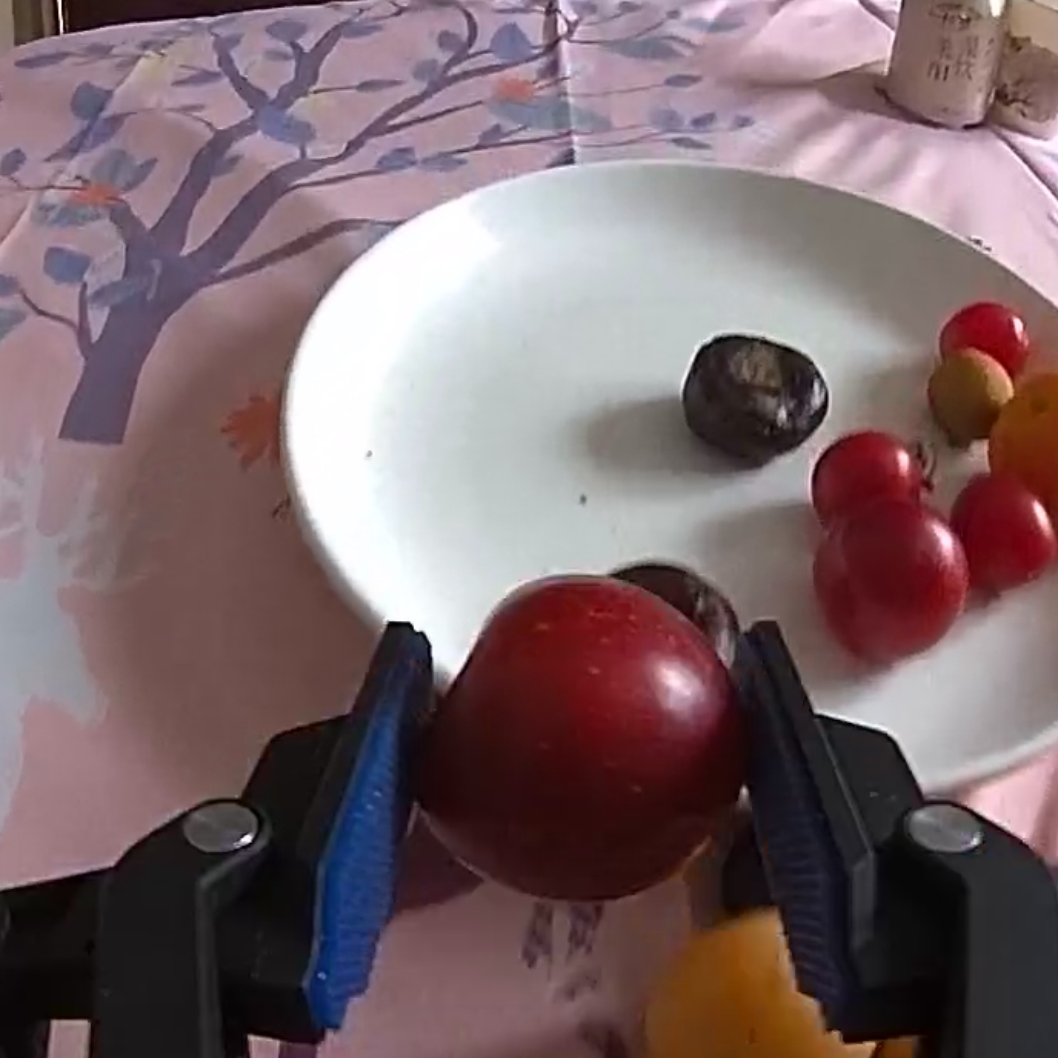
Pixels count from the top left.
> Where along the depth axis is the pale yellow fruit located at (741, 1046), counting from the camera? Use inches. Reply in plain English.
Close to 5 inches.
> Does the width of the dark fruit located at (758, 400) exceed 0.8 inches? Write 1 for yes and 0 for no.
1
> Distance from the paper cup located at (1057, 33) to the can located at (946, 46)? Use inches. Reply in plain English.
It's about 3 inches.
